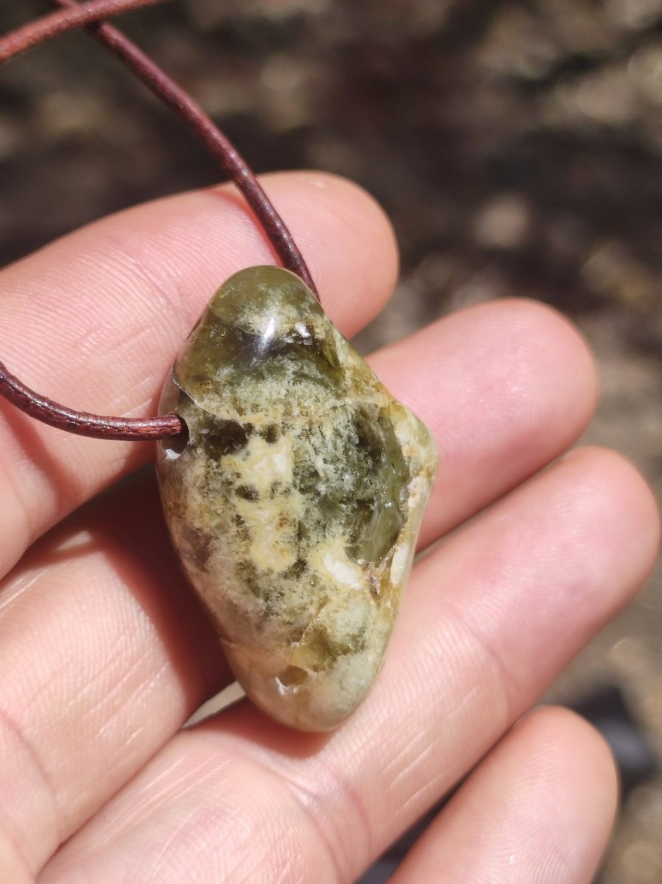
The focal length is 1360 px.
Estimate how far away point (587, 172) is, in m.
0.180
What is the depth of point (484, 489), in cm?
15.2
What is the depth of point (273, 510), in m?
0.124
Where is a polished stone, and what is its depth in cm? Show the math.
Position in the image: (292, 496)
Opposite edges: (256, 267), (327, 726)
Size in pixels = √((327 − 256)² + (726 − 267)²) = 464 px
True size ≈ 4.3 cm
Distance from the camera = focal length × true size ÷ size in pixels = 1360 × 4.3 ÷ 464 = 12.6 cm
